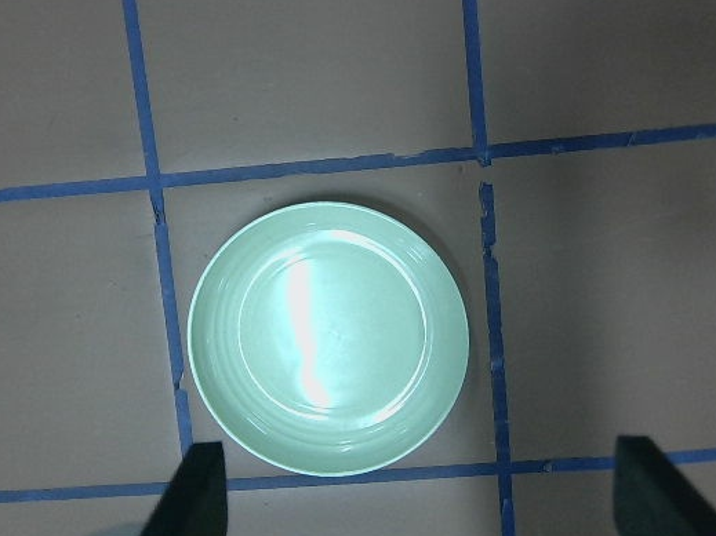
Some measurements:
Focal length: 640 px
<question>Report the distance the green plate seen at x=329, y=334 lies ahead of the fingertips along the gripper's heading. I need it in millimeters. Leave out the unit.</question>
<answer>314</answer>
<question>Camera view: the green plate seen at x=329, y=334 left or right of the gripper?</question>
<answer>left</answer>
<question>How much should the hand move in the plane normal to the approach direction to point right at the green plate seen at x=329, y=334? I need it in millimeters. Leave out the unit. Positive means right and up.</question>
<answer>-40, -58</answer>
